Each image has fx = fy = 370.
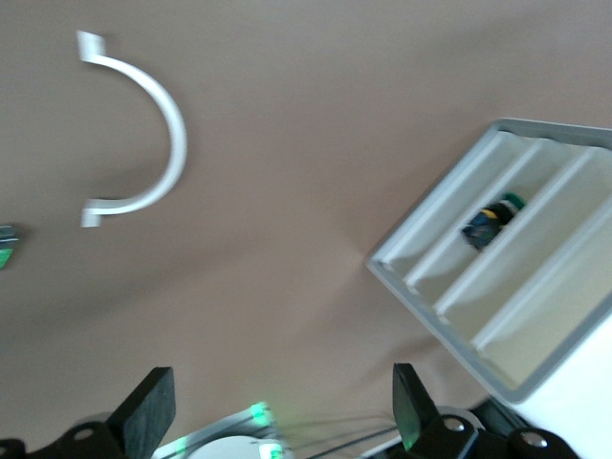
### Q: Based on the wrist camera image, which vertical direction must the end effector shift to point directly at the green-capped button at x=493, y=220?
up

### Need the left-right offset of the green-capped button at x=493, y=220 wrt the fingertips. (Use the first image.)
right by 23.3 cm

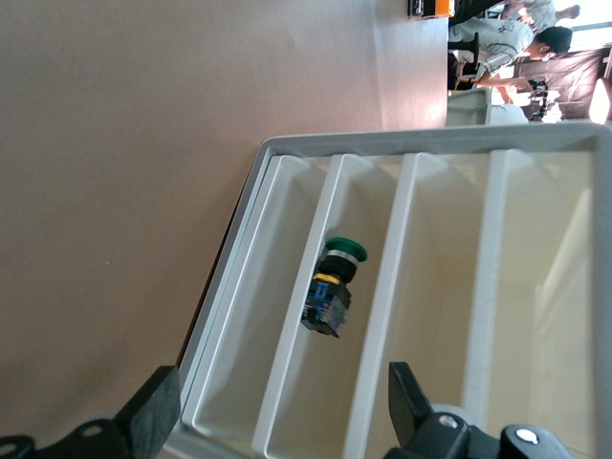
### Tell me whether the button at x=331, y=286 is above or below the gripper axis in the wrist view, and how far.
up by 0.9 cm

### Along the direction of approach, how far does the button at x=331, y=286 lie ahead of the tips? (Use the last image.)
13.0 cm

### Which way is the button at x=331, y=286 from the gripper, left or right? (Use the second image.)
right

